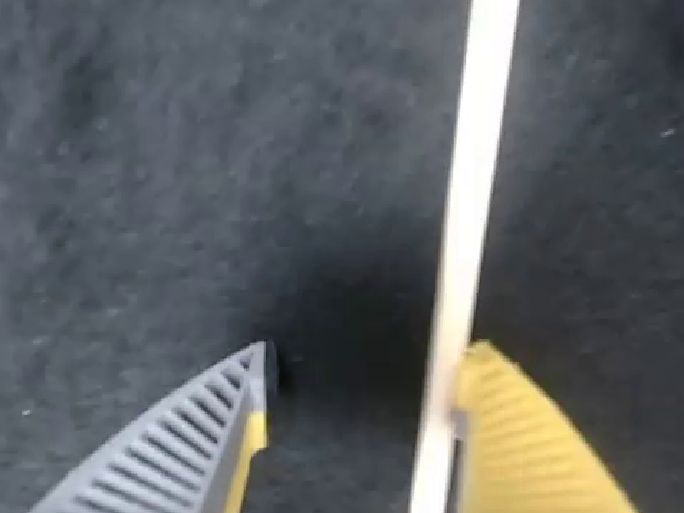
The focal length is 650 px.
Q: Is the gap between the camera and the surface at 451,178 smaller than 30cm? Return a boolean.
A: true
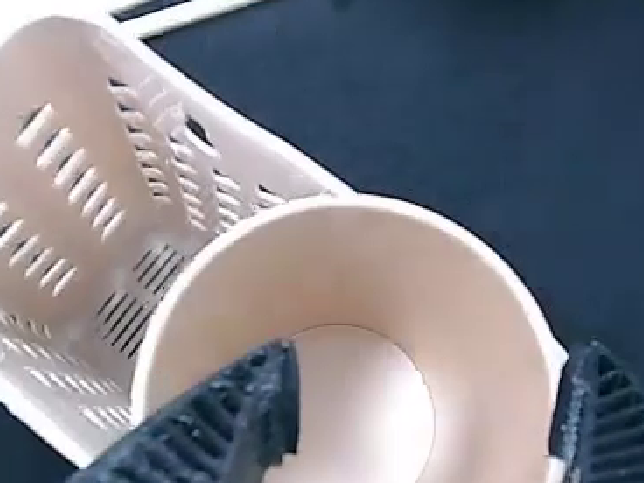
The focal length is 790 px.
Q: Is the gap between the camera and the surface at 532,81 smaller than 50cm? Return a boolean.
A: true
